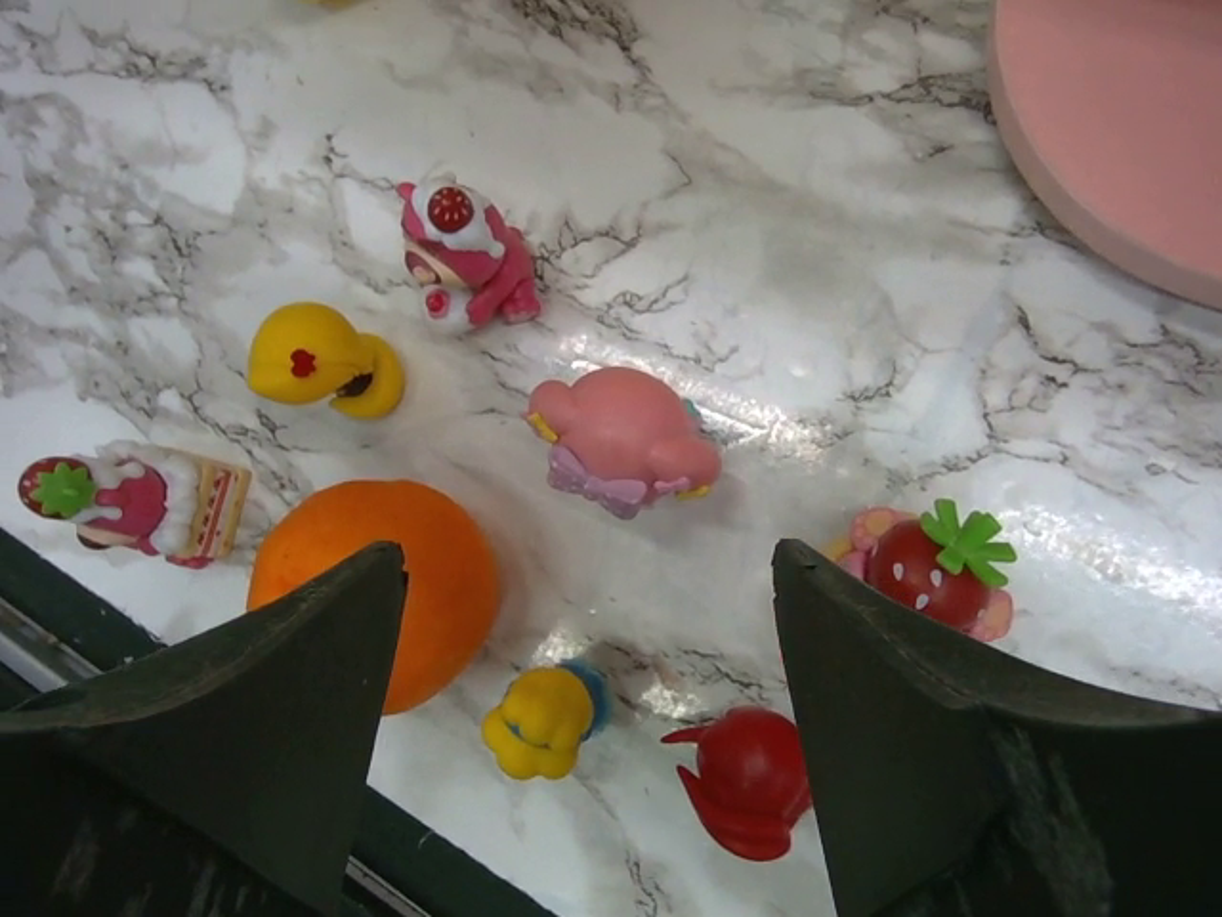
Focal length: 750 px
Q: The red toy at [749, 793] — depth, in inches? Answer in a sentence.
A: The distance between the lens and the red toy at [749, 793] is 7.6 in.
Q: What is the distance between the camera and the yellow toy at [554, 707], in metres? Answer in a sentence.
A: The yellow toy at [554, 707] lies at roughly 0.210 m from the camera.
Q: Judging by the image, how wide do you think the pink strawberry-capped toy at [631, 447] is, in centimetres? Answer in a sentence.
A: For the pink strawberry-capped toy at [631, 447], the width is 4.6 cm.
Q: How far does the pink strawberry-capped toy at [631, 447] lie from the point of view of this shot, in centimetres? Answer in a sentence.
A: The pink strawberry-capped toy at [631, 447] lies at roughly 20.7 cm from the camera.
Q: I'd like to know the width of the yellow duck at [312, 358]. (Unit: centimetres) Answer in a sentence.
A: Edge to edge, the yellow duck at [312, 358] spans 3.1 cm.
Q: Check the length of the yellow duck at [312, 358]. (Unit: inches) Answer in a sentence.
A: The overall length of the yellow duck at [312, 358] works out to 2.1 in.
